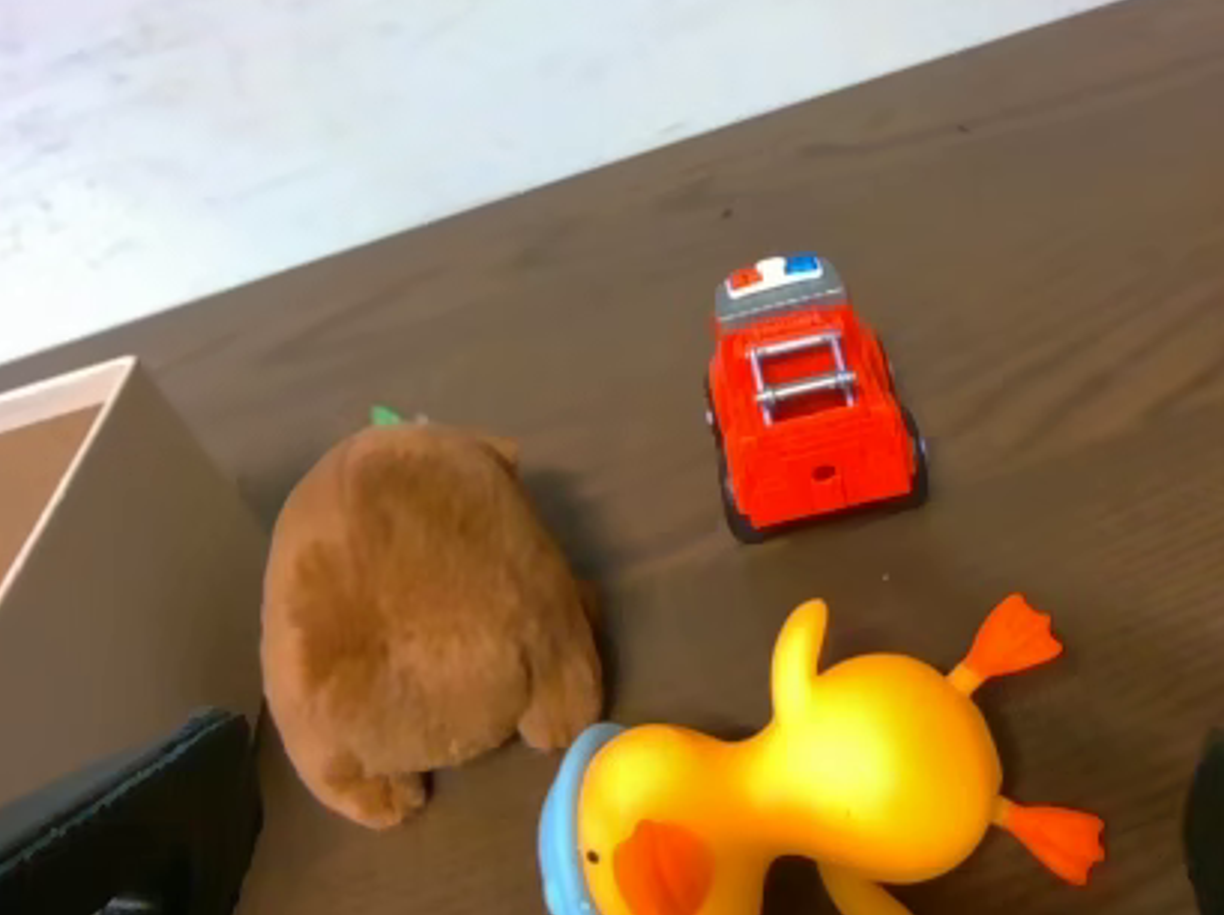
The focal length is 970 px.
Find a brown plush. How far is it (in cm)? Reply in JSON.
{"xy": [426, 608], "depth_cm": 24.3}
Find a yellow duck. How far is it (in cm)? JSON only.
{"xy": [857, 787], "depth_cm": 20.2}
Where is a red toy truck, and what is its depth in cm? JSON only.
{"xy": [818, 438], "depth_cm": 27.8}
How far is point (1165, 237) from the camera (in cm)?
39.1
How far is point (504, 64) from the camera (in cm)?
53.5
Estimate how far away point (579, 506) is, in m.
0.352
